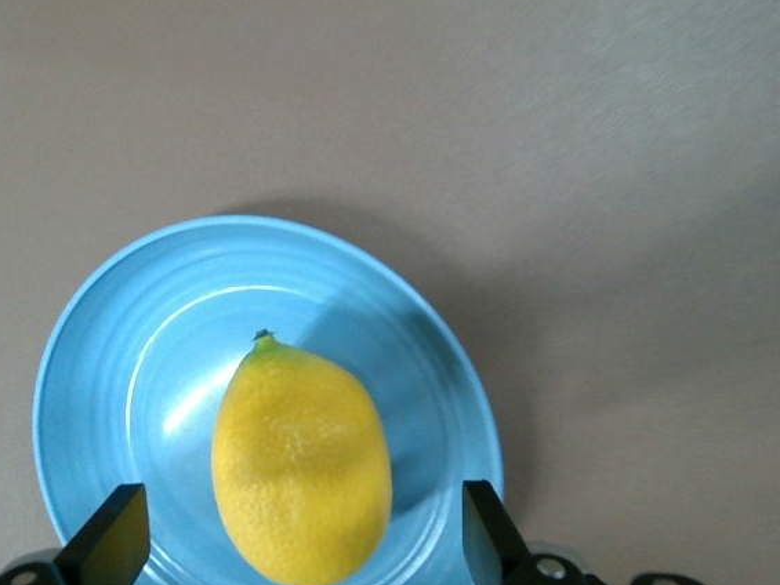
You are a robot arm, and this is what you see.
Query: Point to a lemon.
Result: (301, 464)
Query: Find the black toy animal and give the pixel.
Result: no black toy animal visible
